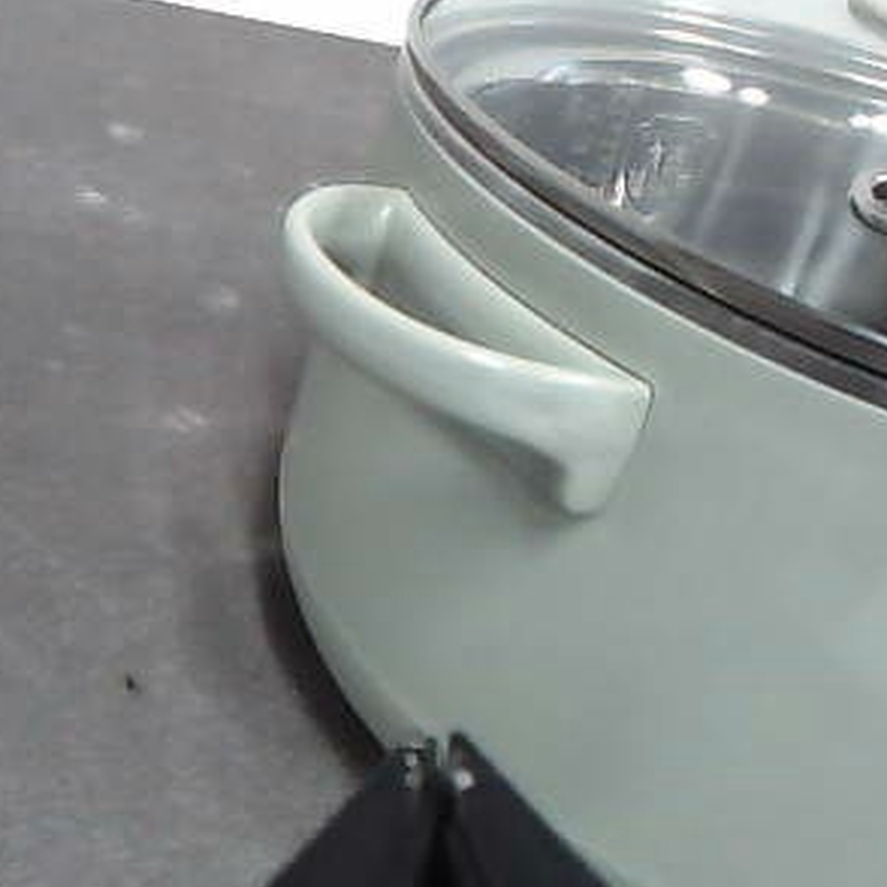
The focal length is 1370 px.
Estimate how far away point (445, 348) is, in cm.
21.9
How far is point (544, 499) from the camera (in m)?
0.237
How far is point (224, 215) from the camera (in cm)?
52.1
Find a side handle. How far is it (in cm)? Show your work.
Location: (460, 354)
Edges: (285, 219), (633, 452)
Span in pixels = sqrt((633 - 285)^2 + (452 - 219)^2) = 419 px
Physical span: about 7.3 cm
Distance = focal length * physical span / span in pixels = 1370 * 7.3 / 419 = 23.9 cm
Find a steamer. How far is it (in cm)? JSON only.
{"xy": [807, 626], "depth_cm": 22.1}
